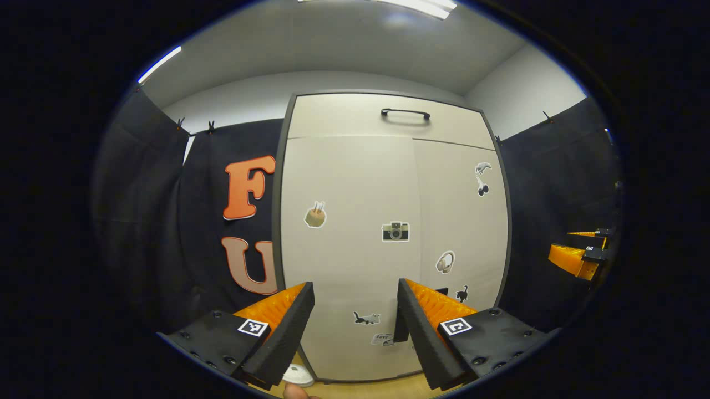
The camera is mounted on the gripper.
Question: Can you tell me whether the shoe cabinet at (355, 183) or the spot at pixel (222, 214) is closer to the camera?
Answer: shoe cabinet at (355, 183)

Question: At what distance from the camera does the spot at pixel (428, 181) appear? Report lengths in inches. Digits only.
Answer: 14.9

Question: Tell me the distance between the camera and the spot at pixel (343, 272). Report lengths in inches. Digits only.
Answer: 13.2

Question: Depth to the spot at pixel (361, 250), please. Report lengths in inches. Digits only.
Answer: 13.6

